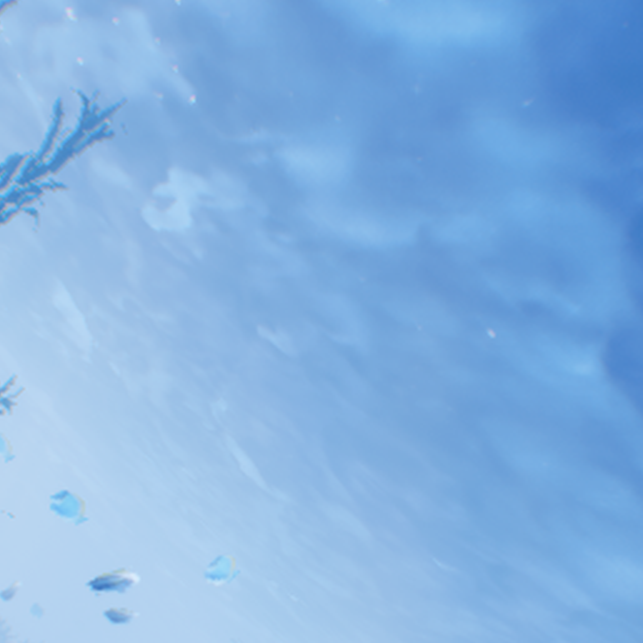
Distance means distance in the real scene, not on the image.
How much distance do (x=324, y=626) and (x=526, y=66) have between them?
30.6 m

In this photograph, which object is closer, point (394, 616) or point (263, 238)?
point (263, 238)

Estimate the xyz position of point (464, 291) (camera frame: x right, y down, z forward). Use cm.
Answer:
(252, -38, 1481)

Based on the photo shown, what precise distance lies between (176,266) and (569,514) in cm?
1227

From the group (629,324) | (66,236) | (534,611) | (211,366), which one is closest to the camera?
(629,324)

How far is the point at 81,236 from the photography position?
26169 mm

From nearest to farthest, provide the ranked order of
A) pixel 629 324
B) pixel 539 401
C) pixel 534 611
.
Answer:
pixel 629 324, pixel 539 401, pixel 534 611

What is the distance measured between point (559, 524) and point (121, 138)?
44.4 ft

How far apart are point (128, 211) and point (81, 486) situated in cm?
4155

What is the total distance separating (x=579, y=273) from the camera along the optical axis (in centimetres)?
1271

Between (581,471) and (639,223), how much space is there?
18.9 feet

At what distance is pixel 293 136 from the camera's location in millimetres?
15656

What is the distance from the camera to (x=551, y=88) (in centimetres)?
1133

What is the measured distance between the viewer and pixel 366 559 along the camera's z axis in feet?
87.0

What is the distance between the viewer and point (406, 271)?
15637mm

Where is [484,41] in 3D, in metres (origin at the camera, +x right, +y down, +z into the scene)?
(2.11, -3.47, 11.67)

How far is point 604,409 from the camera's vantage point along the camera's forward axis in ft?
45.9

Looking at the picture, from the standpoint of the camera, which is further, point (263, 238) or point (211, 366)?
point (211, 366)

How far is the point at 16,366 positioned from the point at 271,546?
21188 millimetres

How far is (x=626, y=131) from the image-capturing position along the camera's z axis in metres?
10.9

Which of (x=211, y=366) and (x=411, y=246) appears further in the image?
(x=211, y=366)

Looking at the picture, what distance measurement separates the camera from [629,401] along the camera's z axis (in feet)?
44.2

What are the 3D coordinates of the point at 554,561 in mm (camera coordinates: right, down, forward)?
(5447, 5653, 18086)
